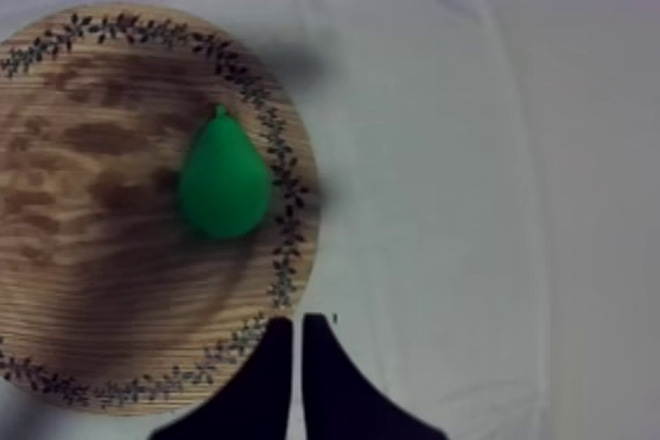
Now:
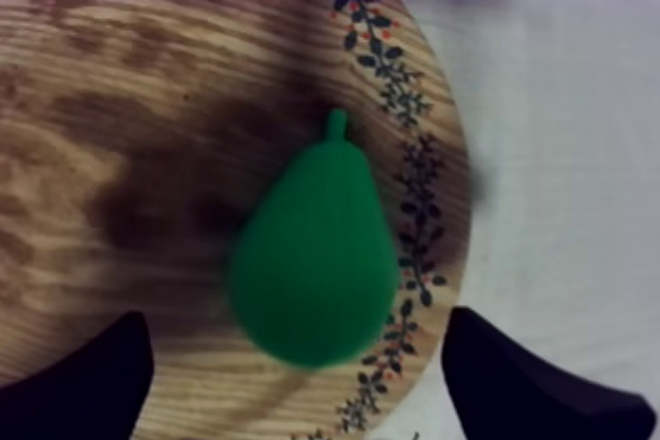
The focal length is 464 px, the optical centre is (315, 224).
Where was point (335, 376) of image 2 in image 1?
[259, 266]
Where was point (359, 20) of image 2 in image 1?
[220, 58]
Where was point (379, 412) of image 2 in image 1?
[295, 289]
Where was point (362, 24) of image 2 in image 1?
[223, 59]
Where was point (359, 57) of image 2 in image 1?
[225, 77]
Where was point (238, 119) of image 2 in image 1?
[168, 123]
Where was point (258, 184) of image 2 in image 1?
[186, 156]
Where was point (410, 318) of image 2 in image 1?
[293, 217]
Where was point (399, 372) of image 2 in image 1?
[299, 256]
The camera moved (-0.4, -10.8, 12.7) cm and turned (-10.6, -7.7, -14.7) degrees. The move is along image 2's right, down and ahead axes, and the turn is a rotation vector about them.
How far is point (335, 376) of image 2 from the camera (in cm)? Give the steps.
Match in image 1: (259, 266)
Lens distortion: small
Corrected for the turn = (259, 266) rotated by (10.6, 7.7, 14.7) degrees = (323, 173)
Disparity in y = 173 − 376 = -203 px
Pixels from centre = 173 − 224 = -51 px
Depth = (focal length × move down − pixels from centre × move ahead) ÷ disparity = (464 × (-10.8) − (-51) × 12.7) ÷ (-203) = (-5011.2 − (-647.7)) ÷ (-203) = -4363.5 ÷ (-203) = 21.5 cm
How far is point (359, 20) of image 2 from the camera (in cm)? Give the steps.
Match in image 1: (220, 58)
Lens distortion: too large to triangulate
Depth ≈ 16.4 cm
